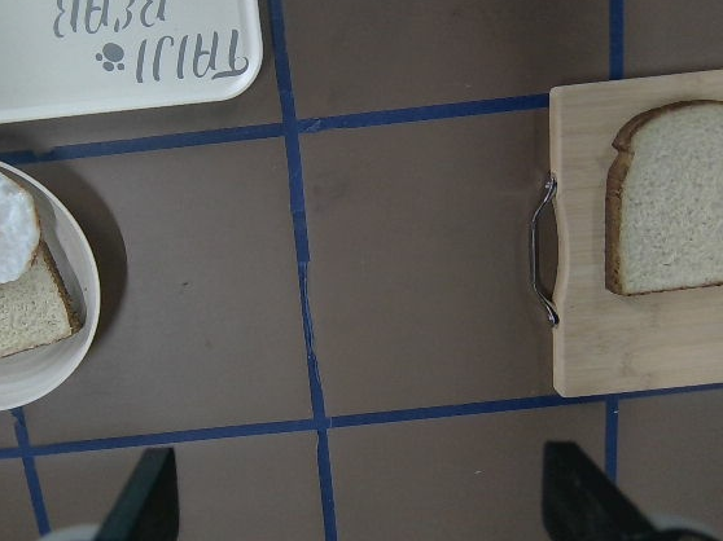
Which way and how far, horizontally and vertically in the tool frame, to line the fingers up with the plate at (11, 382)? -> 249 millimeters to the left and 88 millimeters down
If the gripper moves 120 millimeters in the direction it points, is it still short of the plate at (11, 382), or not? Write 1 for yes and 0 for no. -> 1
